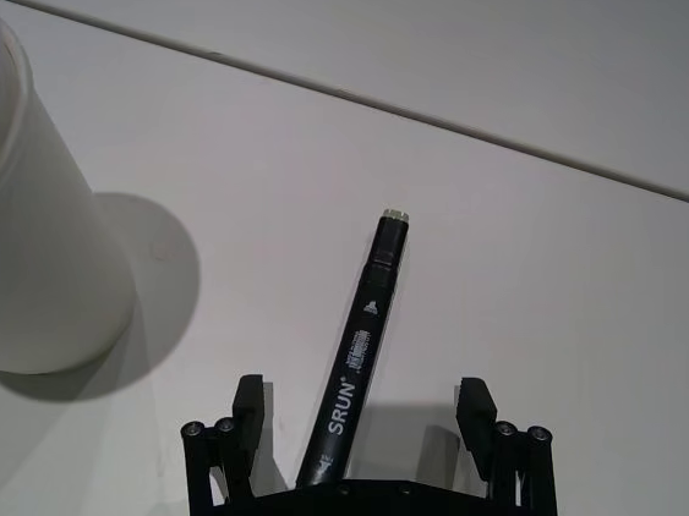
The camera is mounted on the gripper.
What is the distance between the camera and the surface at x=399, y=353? 20.3 cm.
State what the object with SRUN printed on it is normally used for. Writing or drawing
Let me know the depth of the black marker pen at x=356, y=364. 18.5 cm.
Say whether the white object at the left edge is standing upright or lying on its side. The white object is standing upright.
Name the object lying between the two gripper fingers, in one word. Marker
